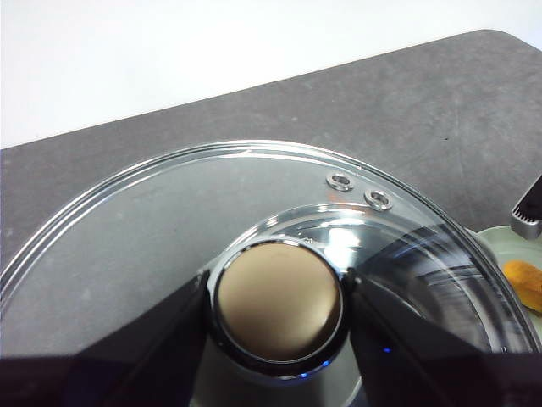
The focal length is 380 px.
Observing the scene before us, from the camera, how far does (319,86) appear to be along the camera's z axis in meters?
0.79

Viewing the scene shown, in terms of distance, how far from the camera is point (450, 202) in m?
0.56

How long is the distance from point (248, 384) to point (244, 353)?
2.6cm

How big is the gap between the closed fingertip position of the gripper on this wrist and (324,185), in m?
0.07

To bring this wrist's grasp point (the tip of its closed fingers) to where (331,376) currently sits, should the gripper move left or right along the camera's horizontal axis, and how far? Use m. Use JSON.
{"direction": "right", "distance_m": 0.018}

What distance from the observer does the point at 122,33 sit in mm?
614

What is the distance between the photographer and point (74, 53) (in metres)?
0.61

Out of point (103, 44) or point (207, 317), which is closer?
point (207, 317)

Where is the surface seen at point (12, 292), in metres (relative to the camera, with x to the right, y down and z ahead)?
(-0.109, 0.036, 0.158)

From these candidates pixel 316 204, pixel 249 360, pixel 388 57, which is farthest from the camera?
pixel 388 57

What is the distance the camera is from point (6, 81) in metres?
0.59

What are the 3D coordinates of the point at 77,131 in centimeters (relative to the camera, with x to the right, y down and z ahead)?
(-36.1, -13.0, 69.9)

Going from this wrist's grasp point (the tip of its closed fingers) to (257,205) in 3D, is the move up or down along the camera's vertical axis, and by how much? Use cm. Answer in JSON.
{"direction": "up", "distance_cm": 2.6}

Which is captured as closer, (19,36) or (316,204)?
(316,204)

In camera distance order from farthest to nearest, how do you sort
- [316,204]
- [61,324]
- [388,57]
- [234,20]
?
1. [388,57]
2. [234,20]
3. [316,204]
4. [61,324]

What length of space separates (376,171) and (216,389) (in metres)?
0.13

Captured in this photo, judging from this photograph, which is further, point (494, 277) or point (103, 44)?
point (103, 44)

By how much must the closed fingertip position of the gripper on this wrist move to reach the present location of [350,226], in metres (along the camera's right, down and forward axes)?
(0.034, -0.016, 0.047)

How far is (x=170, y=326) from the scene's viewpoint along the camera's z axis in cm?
9.5

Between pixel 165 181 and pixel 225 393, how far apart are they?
107 millimetres

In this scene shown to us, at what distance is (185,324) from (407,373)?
5.7 cm

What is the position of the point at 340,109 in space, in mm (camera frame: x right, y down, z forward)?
(120, -177, 724)

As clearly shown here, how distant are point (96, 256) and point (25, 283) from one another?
0.03m

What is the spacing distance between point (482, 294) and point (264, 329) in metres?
0.11

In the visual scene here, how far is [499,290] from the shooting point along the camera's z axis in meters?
0.17

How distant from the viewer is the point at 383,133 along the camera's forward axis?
2.196 ft

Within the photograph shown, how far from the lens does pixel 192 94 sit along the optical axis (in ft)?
2.40
